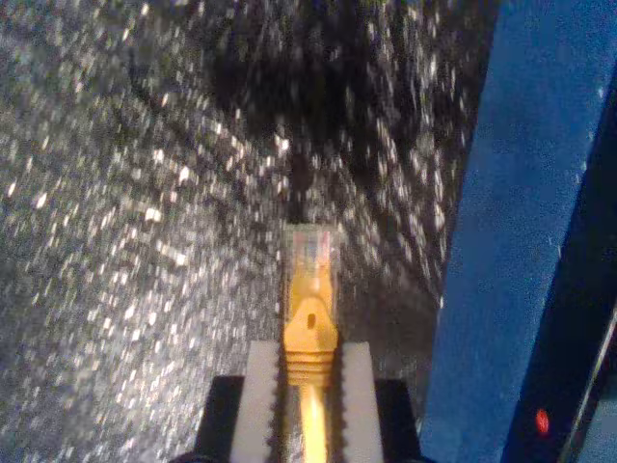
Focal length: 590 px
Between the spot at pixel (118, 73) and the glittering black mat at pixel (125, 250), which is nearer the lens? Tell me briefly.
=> Looks like the spot at pixel (118, 73).
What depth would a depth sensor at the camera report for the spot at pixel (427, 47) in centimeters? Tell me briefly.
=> 17.0 centimeters from the camera.
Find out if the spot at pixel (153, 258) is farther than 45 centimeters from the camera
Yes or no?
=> No
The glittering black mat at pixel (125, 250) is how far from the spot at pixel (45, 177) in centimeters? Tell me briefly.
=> It's about 3.3 centimeters.
